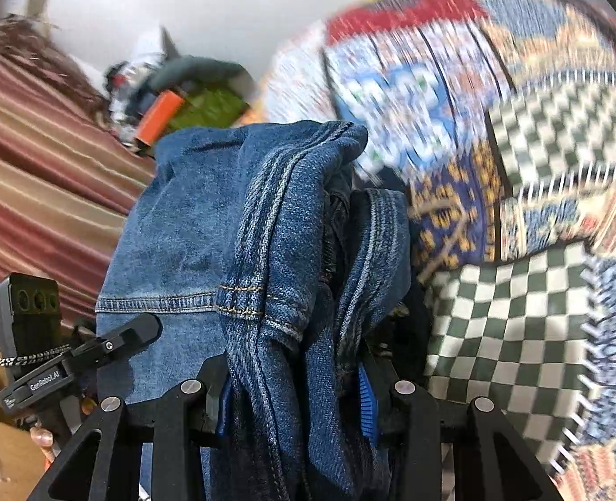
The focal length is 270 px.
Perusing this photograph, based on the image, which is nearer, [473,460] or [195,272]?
[473,460]

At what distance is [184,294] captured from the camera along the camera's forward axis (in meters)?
0.147

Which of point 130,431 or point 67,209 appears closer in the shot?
point 130,431

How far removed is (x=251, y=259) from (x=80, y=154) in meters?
1.748

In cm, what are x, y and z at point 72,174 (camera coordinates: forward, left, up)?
(110.4, 135.4, 47.6)

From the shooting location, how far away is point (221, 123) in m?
1.265

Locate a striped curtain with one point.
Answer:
(14, 188)

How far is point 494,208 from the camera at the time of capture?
0.566ft

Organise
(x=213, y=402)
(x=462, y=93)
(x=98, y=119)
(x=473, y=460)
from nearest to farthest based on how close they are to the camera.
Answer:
(x=473, y=460)
(x=213, y=402)
(x=462, y=93)
(x=98, y=119)

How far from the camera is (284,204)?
93mm

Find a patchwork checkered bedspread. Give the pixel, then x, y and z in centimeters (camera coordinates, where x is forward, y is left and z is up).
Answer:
(515, 285), at (12.7, -12.3, -1.8)

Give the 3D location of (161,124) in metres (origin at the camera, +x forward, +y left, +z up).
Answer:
(1.051, 0.668, 0.602)

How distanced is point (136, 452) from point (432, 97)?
35.9cm

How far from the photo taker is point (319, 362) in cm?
8.7

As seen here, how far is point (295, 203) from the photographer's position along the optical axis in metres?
0.093

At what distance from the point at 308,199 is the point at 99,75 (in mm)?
2194

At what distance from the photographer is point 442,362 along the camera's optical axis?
0.140 metres

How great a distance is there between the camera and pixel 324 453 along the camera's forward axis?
7.5 centimetres

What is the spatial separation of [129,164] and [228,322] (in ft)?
5.505
